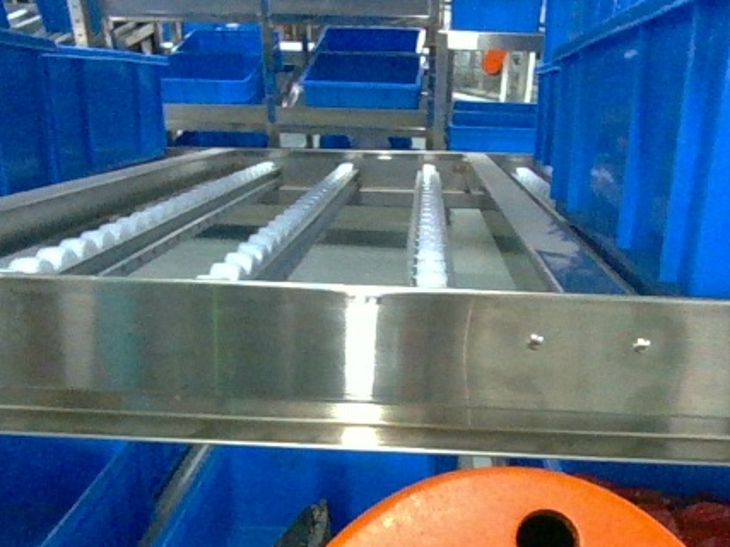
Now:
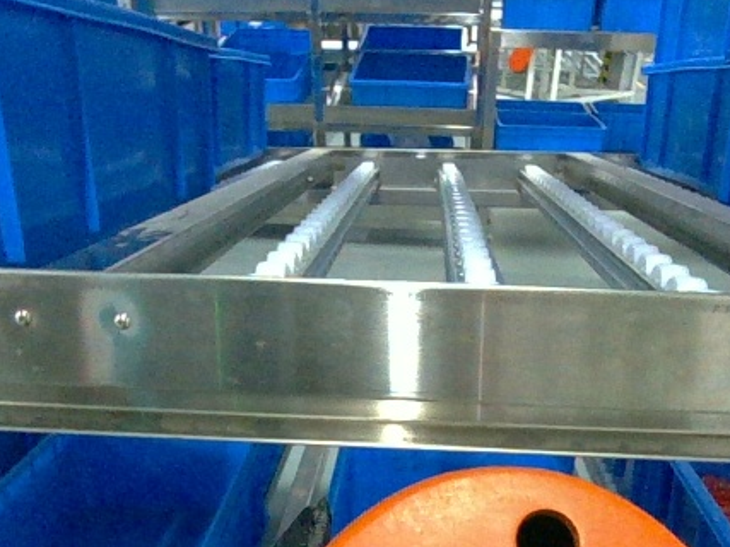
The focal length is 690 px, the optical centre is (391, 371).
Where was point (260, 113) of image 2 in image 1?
[157, 114]
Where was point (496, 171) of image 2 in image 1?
[398, 172]
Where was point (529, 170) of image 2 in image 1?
[424, 171]
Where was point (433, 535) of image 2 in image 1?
moved
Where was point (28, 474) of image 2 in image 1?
out of view
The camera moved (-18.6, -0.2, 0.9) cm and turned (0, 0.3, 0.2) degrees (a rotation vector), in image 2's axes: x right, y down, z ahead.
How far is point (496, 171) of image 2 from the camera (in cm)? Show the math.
Match in image 1: (398, 172)
Lens distortion: small
Corrected for the turn = (398, 172) rotated by (0, -0.3, -0.2) degrees = (394, 172)
Disparity in x = 394 - 496 = -102 px
Pixels from centre = 394 - 391 = 3 px
Depth = (focal length * move right - pixels from centre * move ahead) / disparity = (690 * (-18.6) - 3 * 0.9) / (-102) = (-12834 - 2.7) / (-102) = -12836.7 / (-102) = 125.9 cm
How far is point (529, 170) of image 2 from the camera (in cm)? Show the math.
Match in image 1: (424, 171)
Lens distortion: small
Corrected for the turn = (424, 171) rotated by (0, -0.3, -0.2) degrees = (420, 171)
Disparity in x = 420 - 529 = -109 px
Pixels from centre = 420 - 391 = 29 px
Depth = (focal length * move right - pixels from centre * move ahead) / disparity = (690 * (-18.6) - 29 * 0.9) / (-109) = (-12834 - 26.1) / (-109) = -12860.1 / (-109) = 118.0 cm
